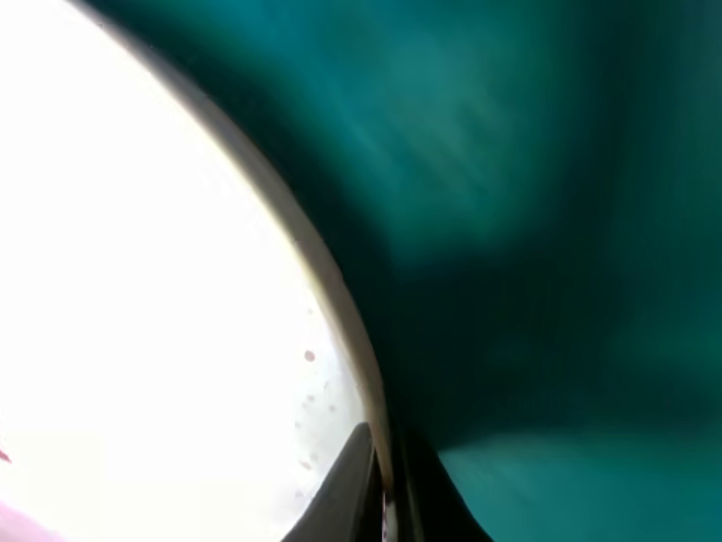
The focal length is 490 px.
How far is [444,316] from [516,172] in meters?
0.03

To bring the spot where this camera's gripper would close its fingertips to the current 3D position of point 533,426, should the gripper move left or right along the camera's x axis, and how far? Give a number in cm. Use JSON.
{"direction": "right", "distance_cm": 2.7}

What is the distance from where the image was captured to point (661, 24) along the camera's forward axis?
0.191 ft

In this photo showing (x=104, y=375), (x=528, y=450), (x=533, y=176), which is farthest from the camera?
(x=104, y=375)

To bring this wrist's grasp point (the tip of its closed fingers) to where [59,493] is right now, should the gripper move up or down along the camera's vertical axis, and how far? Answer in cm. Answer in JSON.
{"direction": "down", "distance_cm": 3.1}

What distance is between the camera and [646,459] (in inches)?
3.27

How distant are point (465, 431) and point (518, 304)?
2.9 cm

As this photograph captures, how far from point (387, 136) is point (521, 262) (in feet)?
0.09

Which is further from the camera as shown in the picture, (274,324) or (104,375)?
(104,375)

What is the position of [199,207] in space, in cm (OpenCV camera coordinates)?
(-2.9, -1.2, 8.9)

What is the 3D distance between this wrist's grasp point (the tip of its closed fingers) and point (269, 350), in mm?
30

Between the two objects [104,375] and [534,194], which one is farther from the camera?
[104,375]

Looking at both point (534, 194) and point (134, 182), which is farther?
point (134, 182)

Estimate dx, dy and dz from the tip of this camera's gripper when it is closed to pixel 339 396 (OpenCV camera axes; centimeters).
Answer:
(-0.9, -1.0, 0.2)

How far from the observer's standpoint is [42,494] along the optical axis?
5.96 inches

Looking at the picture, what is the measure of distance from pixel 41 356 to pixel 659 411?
13.5 cm

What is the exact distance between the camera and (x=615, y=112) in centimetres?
6.3

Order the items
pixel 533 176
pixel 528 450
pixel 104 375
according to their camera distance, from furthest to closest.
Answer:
pixel 104 375
pixel 528 450
pixel 533 176

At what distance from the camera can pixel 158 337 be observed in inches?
4.19

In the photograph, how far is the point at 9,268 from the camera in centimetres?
11.4

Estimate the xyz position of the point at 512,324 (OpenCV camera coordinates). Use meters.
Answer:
(0.025, 0.009, 0.080)

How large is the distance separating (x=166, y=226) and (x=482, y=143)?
60 millimetres

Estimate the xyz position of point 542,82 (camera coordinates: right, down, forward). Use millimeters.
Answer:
(25, -26, 64)

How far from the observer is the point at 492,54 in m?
0.07

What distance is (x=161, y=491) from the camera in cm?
12.9

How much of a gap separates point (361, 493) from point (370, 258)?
0.04m

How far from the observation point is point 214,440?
4.48 inches
